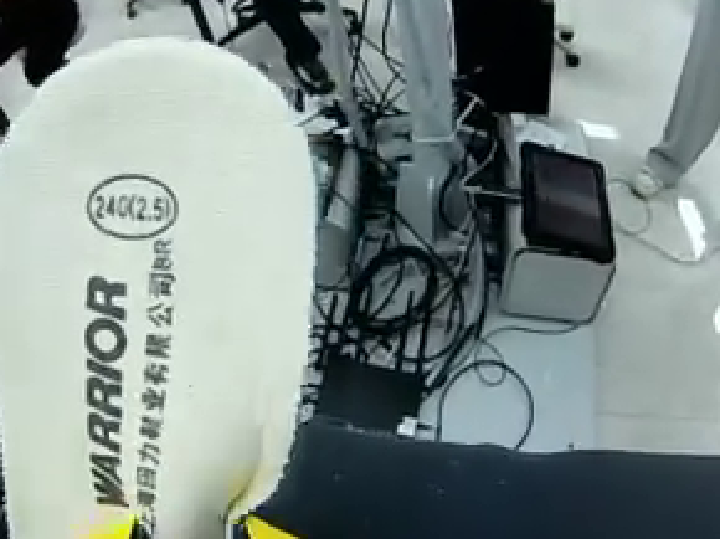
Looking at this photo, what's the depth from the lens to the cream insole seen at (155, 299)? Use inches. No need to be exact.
Seen from the camera, the cream insole seen at (155, 299) lies at a depth of 4 inches.
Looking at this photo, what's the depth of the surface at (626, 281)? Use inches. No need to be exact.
Seen from the camera, the surface at (626, 281) lies at a depth of 49 inches.
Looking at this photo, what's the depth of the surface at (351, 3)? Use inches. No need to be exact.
Seen from the camera, the surface at (351, 3) lies at a depth of 90 inches.
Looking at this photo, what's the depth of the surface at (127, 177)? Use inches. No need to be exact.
Seen from the camera, the surface at (127, 177) lies at a depth of 3 inches.
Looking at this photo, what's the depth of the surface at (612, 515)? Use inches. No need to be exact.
Seen from the camera, the surface at (612, 515) lies at a depth of 11 inches.
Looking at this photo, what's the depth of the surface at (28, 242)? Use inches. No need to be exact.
Seen from the camera, the surface at (28, 242) lies at a depth of 4 inches.
